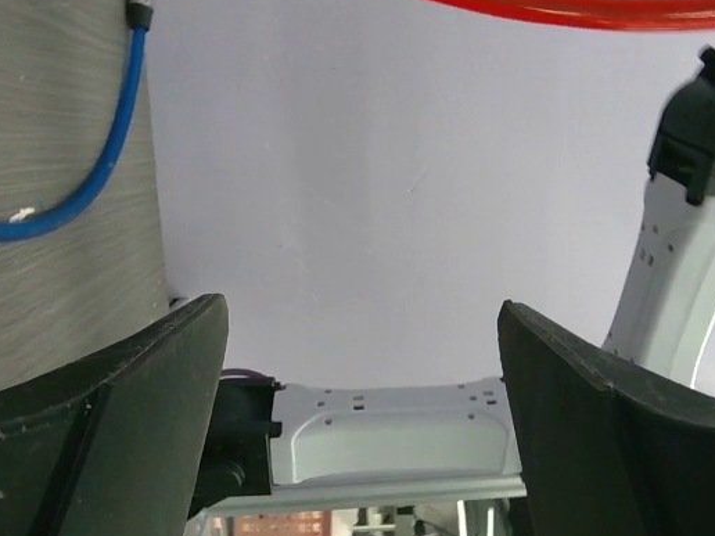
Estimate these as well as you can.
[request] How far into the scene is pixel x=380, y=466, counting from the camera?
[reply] Roughly 41.4 cm
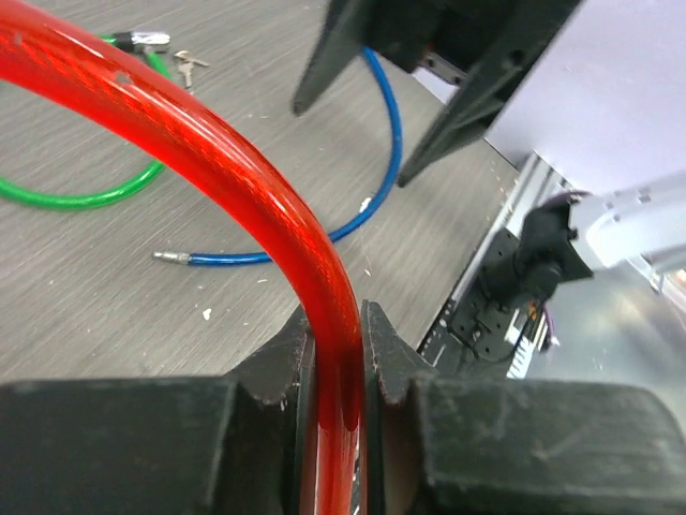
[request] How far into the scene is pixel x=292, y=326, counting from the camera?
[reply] Roughly 11.3 cm
